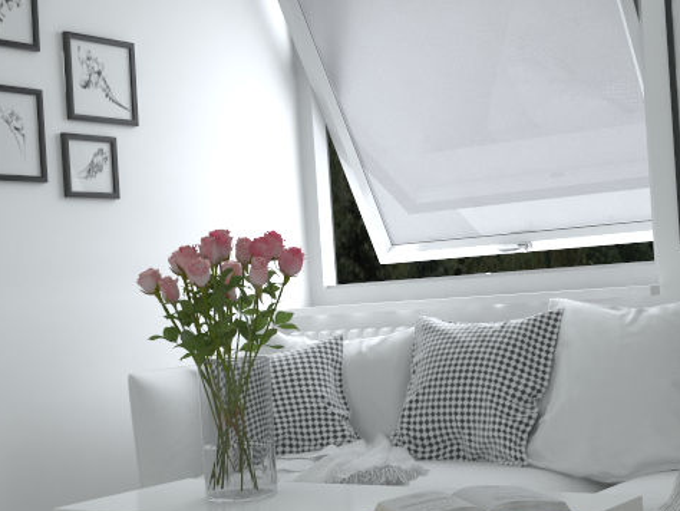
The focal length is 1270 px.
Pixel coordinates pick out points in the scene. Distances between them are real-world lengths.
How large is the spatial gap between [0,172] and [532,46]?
1.80 m

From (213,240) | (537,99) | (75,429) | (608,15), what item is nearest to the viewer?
(213,240)

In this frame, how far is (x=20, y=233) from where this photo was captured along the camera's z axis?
368cm

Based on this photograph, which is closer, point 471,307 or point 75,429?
point 75,429

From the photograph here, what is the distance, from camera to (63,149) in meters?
3.83

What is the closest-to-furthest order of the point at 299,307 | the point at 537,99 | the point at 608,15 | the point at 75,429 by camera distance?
the point at 75,429 < the point at 608,15 < the point at 537,99 < the point at 299,307

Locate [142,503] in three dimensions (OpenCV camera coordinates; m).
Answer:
(-0.44, 0.55, 2.82)

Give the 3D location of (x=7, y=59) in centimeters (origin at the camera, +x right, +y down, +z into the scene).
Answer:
(-96, -56, 370)

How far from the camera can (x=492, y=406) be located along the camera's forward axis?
11.6ft

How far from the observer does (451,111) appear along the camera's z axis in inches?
180

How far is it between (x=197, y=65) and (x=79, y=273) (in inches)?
36.1

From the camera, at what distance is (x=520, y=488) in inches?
97.4

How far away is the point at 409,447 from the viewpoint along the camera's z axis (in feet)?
12.1

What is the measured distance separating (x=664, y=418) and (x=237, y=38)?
2139mm

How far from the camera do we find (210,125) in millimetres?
4400

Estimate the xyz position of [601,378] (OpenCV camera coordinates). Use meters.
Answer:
(0.70, 0.33, 3.37)

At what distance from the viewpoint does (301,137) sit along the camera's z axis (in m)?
4.81

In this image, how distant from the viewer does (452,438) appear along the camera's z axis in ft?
12.0

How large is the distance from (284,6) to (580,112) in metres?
1.14

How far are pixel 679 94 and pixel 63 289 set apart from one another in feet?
6.31

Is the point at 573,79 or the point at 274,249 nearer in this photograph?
the point at 274,249

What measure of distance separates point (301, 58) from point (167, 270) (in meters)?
1.05

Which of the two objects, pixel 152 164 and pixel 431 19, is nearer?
pixel 152 164
